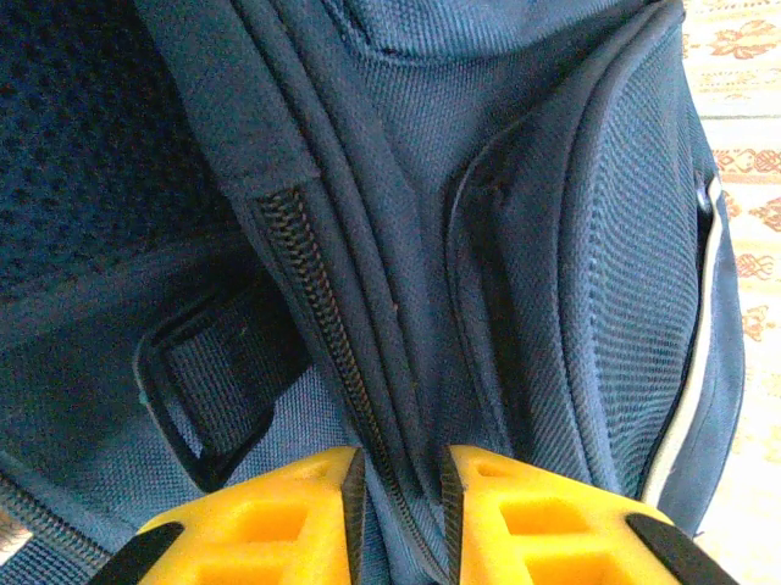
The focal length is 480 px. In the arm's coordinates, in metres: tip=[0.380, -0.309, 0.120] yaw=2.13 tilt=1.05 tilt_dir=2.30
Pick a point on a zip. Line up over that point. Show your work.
Zip: at (311, 285)
Where the gripper would land: (398, 464)
Offset right in the image ≈ -0.005 m
Offset up in the image ≈ 0.037 m
Image right, in the arm's axes = (cos(yaw), sin(yaw)) = (cos(2.13), sin(2.13)) = (-0.531, 0.848)
Image up, in the arm's axes = (-sin(yaw), cos(yaw)) = (-0.848, -0.531)
Move = offset right × image right + offset up × image up = -0.005 × (-0.531, 0.848) + 0.037 × (-0.848, -0.531) = (-0.029, -0.024) m
Target = tip + move = (0.380, -0.309) + (-0.029, -0.024) = (0.351, -0.333) m
Length of the move = √((-0.029)² + (-0.024)²) = 0.038 m
Lined up to begin with (within 0.02 m)? 0.038 ≥ 0.02, so no
